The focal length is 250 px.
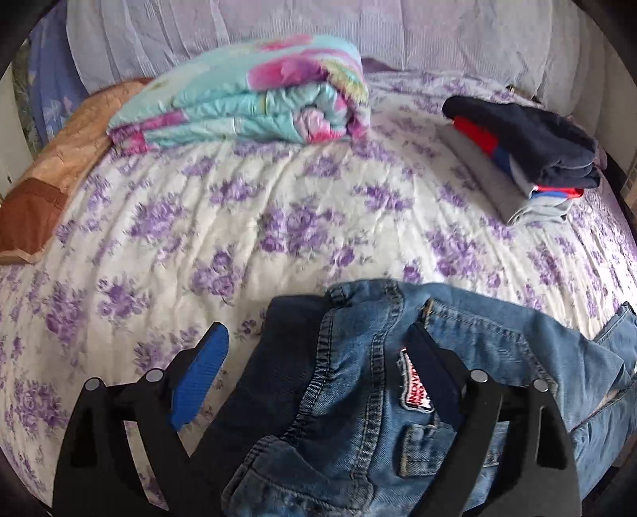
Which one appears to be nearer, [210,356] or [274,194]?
[210,356]

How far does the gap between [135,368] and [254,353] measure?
102mm

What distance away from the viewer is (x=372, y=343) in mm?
125

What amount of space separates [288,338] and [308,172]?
0.603ft

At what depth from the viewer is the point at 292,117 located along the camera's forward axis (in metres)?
0.272

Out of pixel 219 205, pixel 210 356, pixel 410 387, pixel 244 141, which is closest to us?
pixel 210 356

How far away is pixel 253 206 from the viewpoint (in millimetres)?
224

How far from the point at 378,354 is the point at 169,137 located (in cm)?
38.5

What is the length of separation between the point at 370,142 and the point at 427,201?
0.117m

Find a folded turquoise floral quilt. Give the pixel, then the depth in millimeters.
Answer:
[247, 100], 263 millimeters

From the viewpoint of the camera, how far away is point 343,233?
20.4 centimetres

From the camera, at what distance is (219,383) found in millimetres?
137

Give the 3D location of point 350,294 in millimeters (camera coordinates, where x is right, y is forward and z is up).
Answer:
(19, 141, -20)

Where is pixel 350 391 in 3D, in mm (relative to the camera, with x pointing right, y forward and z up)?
(18, 117, -70)

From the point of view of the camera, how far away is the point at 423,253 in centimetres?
20.0

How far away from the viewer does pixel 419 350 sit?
8.9cm

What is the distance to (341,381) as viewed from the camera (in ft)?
0.385

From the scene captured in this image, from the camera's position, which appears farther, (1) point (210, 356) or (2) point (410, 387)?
(2) point (410, 387)

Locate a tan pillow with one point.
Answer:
(52, 179)
